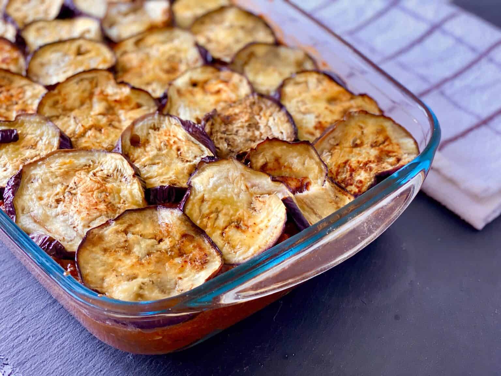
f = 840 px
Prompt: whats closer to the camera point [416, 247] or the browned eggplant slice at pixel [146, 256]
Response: the browned eggplant slice at pixel [146, 256]

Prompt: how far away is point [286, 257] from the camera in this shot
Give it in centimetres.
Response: 41.5 centimetres

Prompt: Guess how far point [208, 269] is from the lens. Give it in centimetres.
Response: 41.9 centimetres

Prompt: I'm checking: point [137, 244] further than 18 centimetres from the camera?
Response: yes

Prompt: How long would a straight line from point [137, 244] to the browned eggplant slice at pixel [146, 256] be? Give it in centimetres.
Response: 0.8 centimetres

